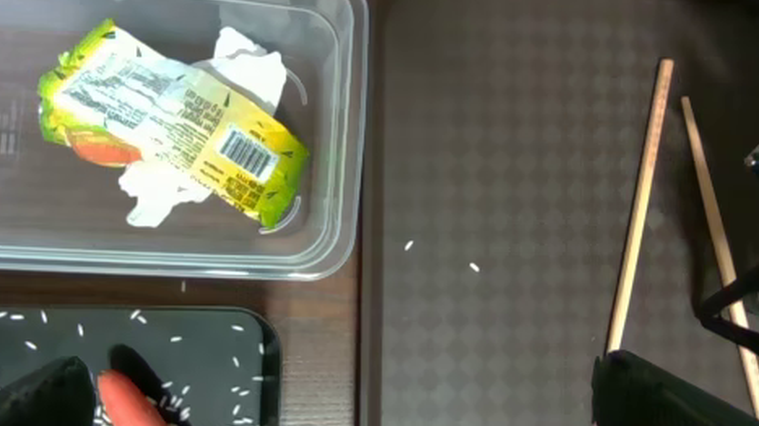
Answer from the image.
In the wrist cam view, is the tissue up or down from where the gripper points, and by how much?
0.9 centimetres up.

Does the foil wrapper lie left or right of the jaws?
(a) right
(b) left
(b)

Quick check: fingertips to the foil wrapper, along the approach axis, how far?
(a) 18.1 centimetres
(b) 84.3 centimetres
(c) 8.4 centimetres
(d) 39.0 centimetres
(a)

